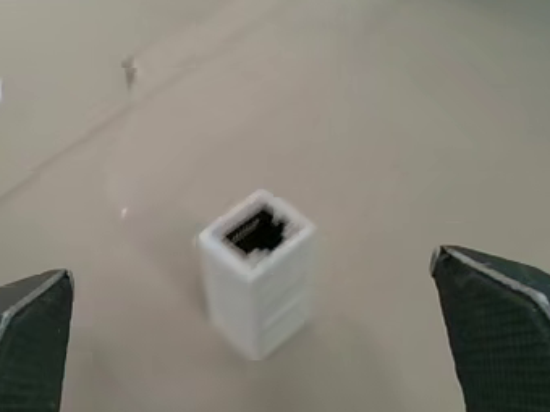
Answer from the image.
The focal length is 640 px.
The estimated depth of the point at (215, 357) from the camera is fifteen centimetres.
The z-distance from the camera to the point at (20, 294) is eight centimetres.
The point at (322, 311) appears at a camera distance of fifteen centimetres.
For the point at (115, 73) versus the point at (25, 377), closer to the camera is the point at (25, 377).
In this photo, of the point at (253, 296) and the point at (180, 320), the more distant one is the point at (180, 320).
